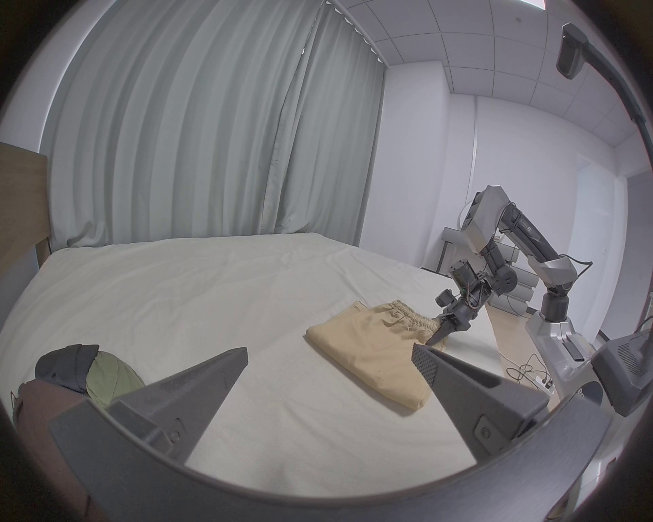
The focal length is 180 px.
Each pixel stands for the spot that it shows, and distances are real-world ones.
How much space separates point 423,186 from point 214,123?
207.6cm

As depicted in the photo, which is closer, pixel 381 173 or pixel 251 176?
pixel 251 176

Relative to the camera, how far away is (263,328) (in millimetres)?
354

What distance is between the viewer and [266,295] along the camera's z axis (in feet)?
1.594

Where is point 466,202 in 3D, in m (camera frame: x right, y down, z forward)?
(1.946, -0.820, 1.973)

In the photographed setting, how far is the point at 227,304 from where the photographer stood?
1.312 ft

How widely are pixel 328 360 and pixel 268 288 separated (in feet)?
0.996

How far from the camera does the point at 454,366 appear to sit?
0.206 feet

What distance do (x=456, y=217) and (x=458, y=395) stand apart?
276.4 cm

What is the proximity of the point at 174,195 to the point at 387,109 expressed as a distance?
2512 millimetres

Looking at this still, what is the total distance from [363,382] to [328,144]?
172.5 cm

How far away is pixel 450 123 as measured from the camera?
72.01 inches

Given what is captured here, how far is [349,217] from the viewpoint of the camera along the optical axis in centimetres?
204.0

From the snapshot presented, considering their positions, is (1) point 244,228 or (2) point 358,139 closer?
(1) point 244,228

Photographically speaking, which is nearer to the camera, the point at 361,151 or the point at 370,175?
the point at 361,151

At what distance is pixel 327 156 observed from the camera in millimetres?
1467

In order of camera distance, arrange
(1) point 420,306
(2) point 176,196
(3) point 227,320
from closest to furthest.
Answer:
1. (3) point 227,320
2. (1) point 420,306
3. (2) point 176,196

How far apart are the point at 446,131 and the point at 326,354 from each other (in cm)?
293.3

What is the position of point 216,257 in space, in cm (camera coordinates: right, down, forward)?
(-47.5, -1.8, 68.7)

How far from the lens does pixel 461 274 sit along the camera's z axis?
1.176ft

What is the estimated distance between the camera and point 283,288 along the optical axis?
0.545m

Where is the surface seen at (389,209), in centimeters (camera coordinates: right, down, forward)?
(77.3, -63.9, 205.2)

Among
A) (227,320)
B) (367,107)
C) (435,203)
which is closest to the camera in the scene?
(227,320)
